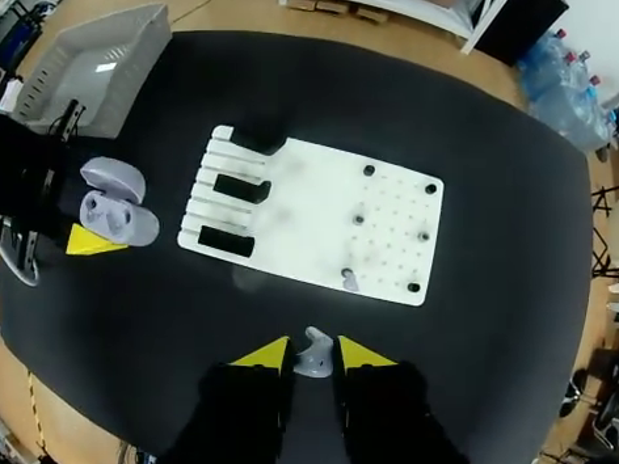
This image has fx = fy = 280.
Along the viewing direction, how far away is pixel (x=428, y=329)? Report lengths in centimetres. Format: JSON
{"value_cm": 29.7}
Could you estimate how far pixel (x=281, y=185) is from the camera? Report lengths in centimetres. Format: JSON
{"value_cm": 31.3}
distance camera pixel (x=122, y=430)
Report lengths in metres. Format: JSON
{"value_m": 0.266}
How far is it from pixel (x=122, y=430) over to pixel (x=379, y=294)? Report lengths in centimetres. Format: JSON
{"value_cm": 43.5}
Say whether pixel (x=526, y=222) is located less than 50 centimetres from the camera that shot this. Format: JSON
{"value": true}
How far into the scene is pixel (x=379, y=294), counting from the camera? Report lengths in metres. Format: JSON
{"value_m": 0.298}
